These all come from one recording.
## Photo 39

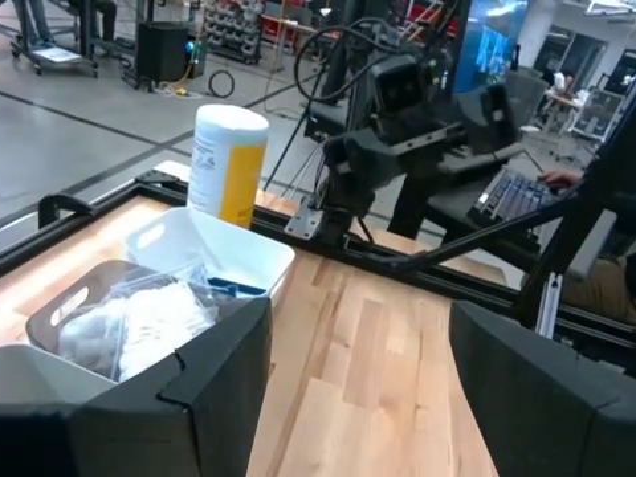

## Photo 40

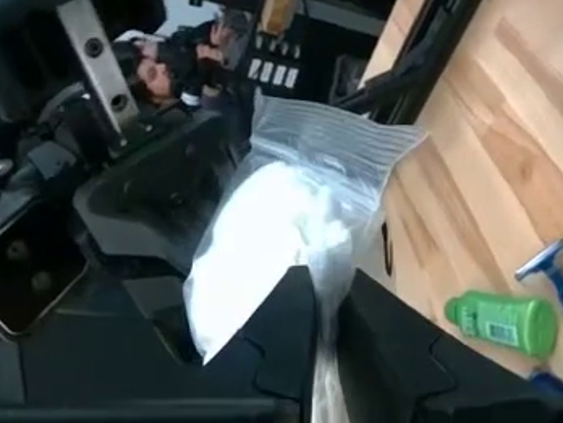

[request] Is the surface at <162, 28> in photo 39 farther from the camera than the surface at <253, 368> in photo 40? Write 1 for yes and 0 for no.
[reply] 1
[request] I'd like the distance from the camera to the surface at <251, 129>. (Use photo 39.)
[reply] 0.599 m.
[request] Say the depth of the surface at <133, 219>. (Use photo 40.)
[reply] 0.174 m.
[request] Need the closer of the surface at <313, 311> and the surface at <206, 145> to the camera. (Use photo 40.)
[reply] The surface at <313, 311>.
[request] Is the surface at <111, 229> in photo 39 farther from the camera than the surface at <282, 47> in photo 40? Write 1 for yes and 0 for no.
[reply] 0
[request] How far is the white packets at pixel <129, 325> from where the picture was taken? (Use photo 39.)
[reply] 0.430 m.
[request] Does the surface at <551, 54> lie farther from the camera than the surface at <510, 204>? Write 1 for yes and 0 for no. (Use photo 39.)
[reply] 1
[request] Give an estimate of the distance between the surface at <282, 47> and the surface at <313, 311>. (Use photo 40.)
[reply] 1.706 m.
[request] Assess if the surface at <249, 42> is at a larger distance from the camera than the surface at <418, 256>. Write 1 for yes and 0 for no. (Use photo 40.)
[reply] 1
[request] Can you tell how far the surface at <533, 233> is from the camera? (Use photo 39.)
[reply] 0.817 m.
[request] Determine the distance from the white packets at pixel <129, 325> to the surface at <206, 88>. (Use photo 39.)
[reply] 4.381 m.
